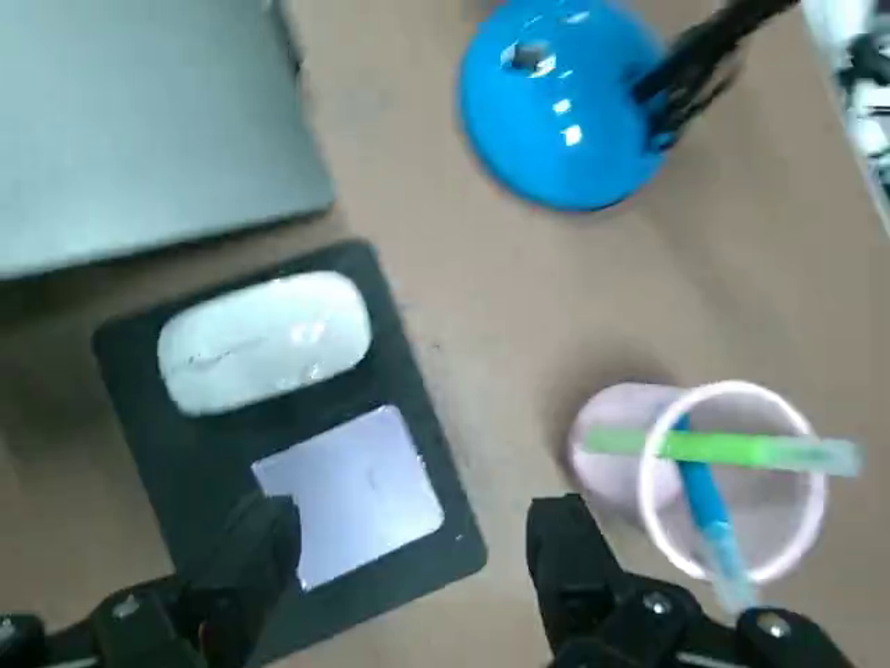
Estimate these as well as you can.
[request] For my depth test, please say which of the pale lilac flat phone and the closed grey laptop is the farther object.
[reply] pale lilac flat phone
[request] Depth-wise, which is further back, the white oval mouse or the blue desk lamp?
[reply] blue desk lamp
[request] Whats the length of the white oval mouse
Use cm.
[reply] 10.7
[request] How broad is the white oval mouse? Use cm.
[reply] 5.5
